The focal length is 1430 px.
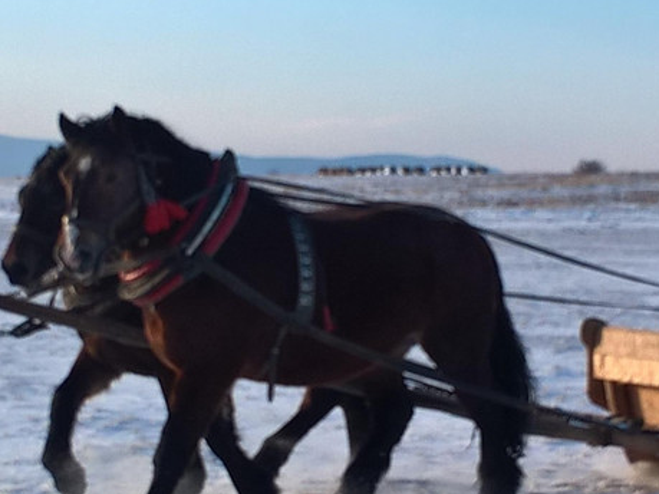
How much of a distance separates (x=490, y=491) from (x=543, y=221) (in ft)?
85.1

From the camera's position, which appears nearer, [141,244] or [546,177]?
[141,244]

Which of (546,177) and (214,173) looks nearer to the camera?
(214,173)

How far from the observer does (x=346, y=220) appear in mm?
6582

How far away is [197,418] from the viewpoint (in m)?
5.90

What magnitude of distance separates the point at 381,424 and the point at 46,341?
22.7ft

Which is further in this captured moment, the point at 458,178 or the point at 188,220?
the point at 458,178

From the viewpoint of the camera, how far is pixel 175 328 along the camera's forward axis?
5908 mm

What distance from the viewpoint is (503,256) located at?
73.2 ft

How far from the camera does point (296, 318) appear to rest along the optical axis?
6.04 meters

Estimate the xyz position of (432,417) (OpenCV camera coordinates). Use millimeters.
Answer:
(705, 1159, 9689)

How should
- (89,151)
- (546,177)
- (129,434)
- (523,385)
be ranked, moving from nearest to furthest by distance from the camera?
(89,151) < (523,385) < (129,434) < (546,177)

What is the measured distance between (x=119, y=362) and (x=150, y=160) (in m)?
1.11

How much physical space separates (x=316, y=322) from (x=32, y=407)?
3.83 meters

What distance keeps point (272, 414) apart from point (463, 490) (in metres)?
2.82

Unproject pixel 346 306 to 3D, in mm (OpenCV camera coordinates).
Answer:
(78, 269, 6433)

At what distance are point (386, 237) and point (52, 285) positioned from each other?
1.53 metres

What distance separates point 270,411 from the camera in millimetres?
9891

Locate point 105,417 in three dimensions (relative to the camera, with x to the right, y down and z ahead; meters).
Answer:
(-1.44, 1.10, 9.21)

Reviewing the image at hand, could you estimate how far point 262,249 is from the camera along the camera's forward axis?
616 cm

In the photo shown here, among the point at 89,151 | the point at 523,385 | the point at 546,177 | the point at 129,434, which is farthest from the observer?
the point at 546,177

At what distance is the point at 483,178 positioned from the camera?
236ft

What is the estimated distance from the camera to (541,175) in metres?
75.3
